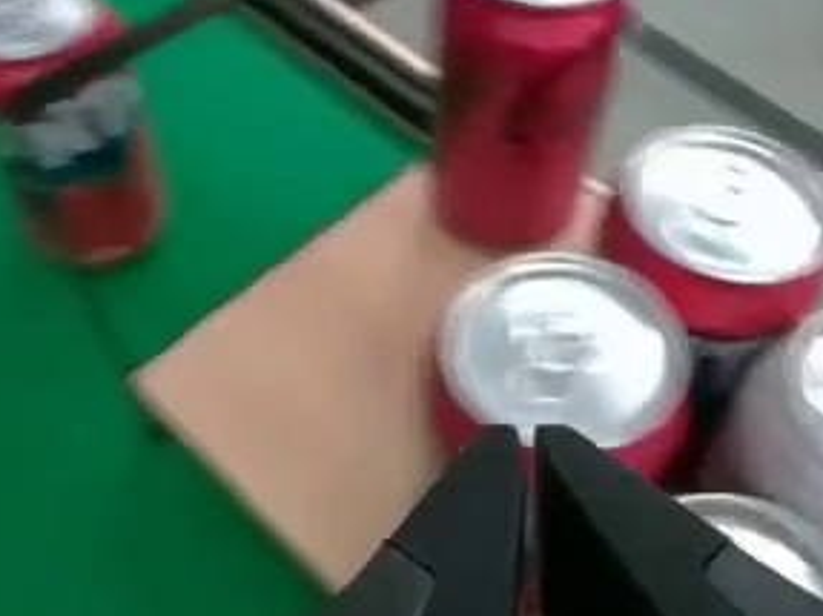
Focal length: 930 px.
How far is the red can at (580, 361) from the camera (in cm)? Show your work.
Actual span ~ 5.7 cm
Edge pixels: (440, 346), (688, 374)
Apparent span = sqrt((688 - 440)**2 + (374 - 346)**2) = 250 px
Depth = focal length * actual span / apparent span = 930 * 5.7 / 250 = 21.2 cm
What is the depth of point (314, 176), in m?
0.457
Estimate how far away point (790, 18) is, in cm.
187.6
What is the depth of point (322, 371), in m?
0.346
